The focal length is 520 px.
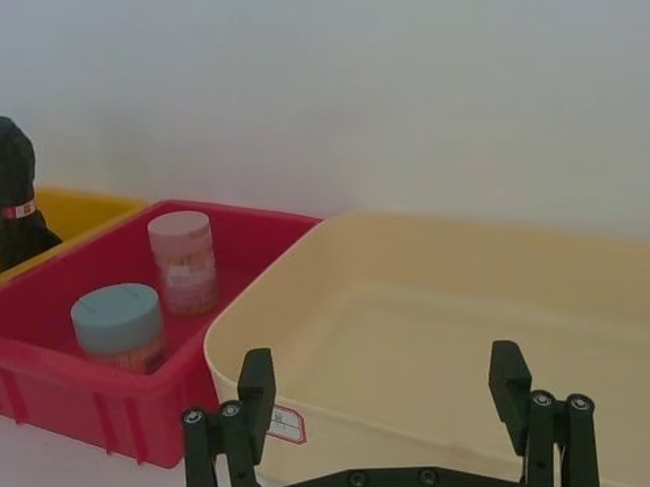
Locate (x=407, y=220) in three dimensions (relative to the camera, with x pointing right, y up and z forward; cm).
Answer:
(7.3, 2.0, 45.3)

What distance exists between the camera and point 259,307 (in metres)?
0.352

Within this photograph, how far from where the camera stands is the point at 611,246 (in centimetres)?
39.5

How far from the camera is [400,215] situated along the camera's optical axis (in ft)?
1.494

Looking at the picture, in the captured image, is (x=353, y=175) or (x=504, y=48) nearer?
(x=504, y=48)

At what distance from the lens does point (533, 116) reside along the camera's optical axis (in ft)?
1.262

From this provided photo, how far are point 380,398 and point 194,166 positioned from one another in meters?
0.294

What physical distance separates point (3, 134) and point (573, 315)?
0.483 metres

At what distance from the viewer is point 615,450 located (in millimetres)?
301

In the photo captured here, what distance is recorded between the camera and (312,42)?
42.6cm

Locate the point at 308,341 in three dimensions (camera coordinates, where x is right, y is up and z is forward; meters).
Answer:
(-0.013, -0.077, 0.410)

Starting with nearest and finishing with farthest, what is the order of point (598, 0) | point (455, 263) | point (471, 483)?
1. point (471, 483)
2. point (598, 0)
3. point (455, 263)

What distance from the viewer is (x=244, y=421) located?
0.471ft

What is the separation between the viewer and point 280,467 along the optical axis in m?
0.269

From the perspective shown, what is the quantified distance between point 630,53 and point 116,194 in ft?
1.598

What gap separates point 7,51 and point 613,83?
551mm

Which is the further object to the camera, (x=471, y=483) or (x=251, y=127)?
(x=251, y=127)

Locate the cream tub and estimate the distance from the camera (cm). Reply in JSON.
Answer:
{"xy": [530, 316], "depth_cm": 42.8}
